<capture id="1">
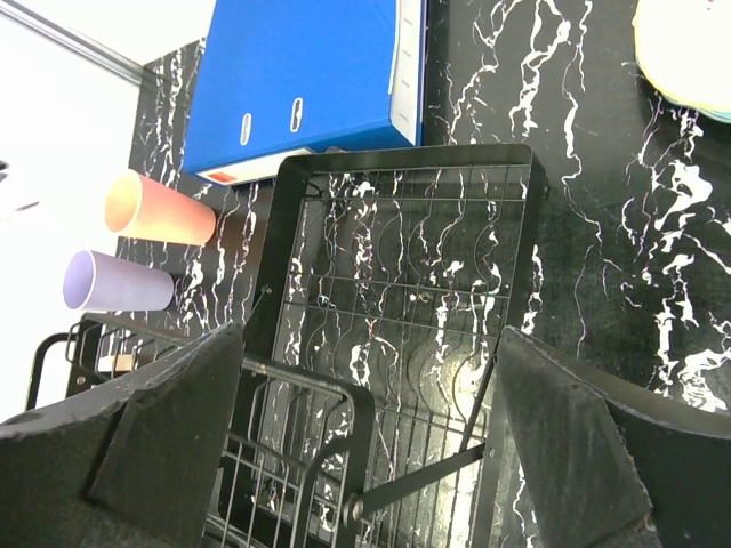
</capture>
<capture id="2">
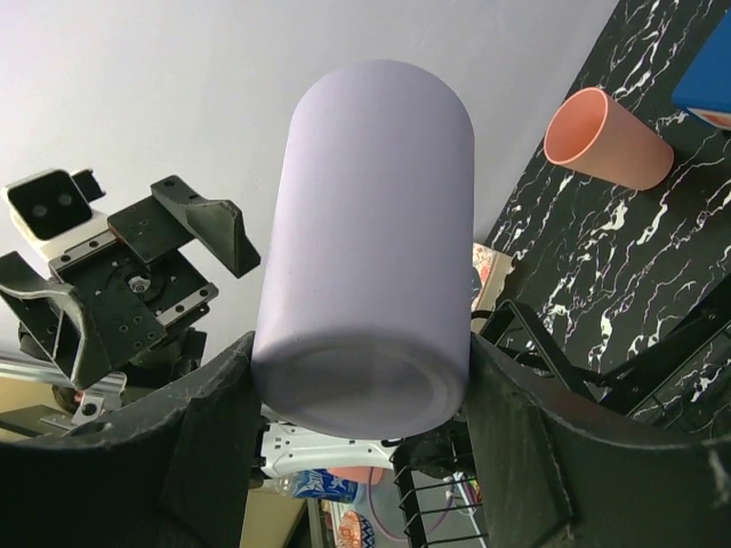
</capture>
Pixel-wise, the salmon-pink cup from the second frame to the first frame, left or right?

Left

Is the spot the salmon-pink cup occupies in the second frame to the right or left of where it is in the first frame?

Right

